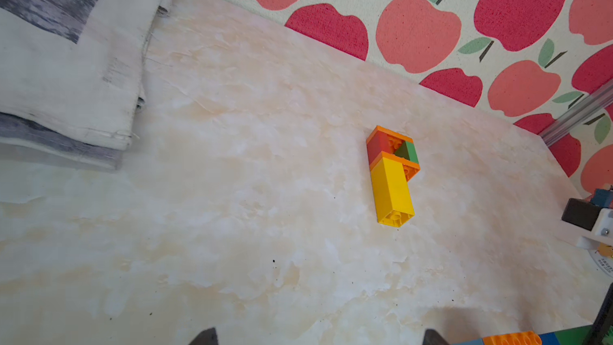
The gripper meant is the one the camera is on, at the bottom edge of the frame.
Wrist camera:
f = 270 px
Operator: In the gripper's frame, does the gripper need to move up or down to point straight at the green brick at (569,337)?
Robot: In the gripper's frame, pointing straight at the green brick at (569,337) requires the gripper to move down.
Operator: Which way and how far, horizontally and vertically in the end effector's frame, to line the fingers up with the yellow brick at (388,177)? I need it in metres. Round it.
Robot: Go 0.09 m to the right and 0.06 m down.
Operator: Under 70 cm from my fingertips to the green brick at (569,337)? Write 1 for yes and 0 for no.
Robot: 1
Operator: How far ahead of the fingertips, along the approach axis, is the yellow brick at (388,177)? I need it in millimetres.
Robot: That'd be 249 mm.
